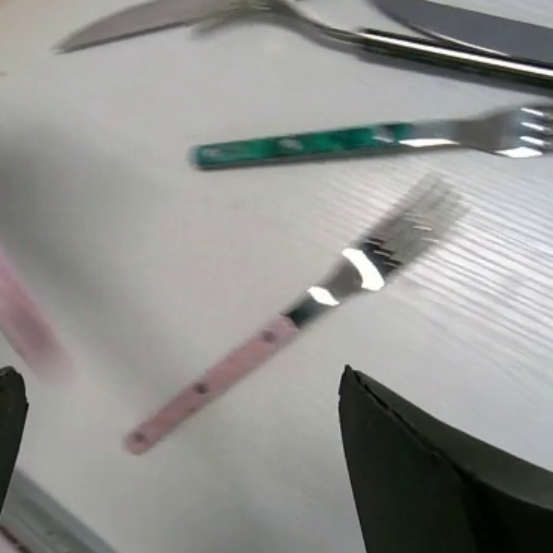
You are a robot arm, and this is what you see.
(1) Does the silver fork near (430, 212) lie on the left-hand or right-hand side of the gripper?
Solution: To bring the tool in line with the silver fork near (430, 212), nudge it right.
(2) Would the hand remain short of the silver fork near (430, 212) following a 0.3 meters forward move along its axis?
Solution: no
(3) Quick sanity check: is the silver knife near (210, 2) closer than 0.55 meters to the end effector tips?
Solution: yes
